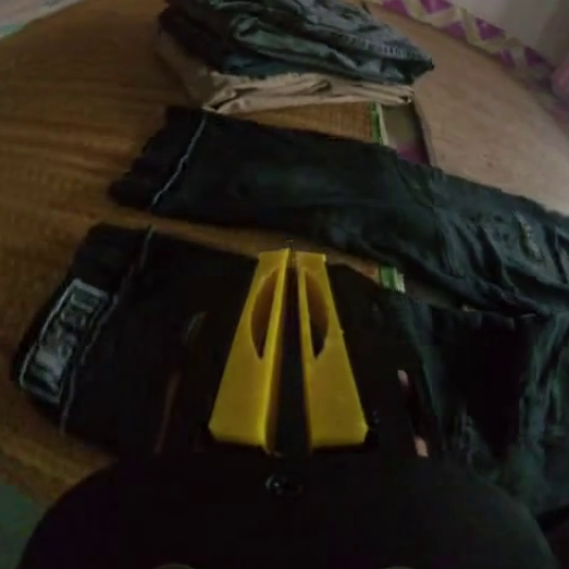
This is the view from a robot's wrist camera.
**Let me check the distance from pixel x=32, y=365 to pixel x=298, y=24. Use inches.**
17.2

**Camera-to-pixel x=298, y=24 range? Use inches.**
11.5

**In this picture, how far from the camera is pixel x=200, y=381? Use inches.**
2.9

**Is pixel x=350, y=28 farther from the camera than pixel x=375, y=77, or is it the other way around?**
pixel x=375, y=77

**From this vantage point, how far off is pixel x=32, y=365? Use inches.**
6.2

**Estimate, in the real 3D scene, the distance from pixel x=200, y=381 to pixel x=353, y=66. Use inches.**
19.2

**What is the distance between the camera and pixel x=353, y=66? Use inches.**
15.1

